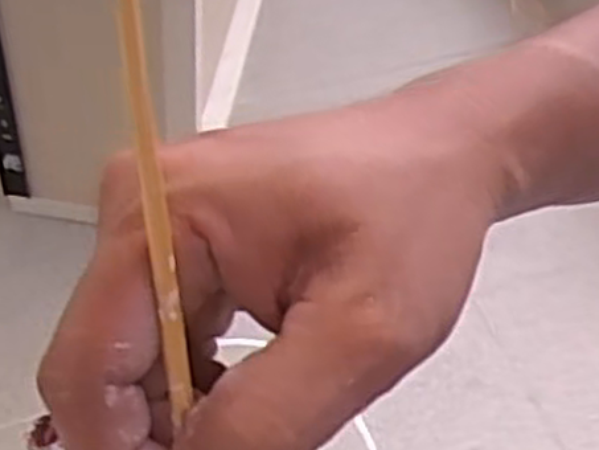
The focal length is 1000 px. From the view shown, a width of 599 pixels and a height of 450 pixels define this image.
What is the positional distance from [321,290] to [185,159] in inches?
1.64

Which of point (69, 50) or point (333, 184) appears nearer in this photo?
point (333, 184)

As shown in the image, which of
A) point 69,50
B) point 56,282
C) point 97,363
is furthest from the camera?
point 56,282

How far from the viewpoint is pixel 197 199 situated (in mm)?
215

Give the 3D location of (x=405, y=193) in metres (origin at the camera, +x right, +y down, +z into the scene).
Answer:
(0.024, -0.007, 0.231)

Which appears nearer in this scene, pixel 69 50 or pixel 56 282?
pixel 69 50

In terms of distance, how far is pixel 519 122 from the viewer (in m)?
0.27

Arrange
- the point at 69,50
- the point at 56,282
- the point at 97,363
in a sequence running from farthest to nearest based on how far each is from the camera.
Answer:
1. the point at 56,282
2. the point at 69,50
3. the point at 97,363

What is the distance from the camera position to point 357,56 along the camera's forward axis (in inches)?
45.47

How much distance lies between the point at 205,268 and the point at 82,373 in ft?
0.12

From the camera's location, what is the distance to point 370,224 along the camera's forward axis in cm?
22.2

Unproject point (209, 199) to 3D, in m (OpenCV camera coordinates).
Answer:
(-0.019, -0.006, 0.216)

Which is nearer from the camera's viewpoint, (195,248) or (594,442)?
(195,248)

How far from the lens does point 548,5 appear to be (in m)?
1.18

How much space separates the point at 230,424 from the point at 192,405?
1.9cm

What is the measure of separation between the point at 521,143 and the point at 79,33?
1.919 feet

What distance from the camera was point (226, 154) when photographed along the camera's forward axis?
0.741 feet

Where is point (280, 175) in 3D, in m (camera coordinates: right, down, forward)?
(-0.004, -0.011, 0.221)

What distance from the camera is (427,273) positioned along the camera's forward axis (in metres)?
0.22

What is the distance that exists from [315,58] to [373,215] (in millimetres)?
942

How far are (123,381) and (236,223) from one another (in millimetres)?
42

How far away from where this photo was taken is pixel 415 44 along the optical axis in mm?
1159

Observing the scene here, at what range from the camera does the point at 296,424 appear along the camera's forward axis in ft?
0.68
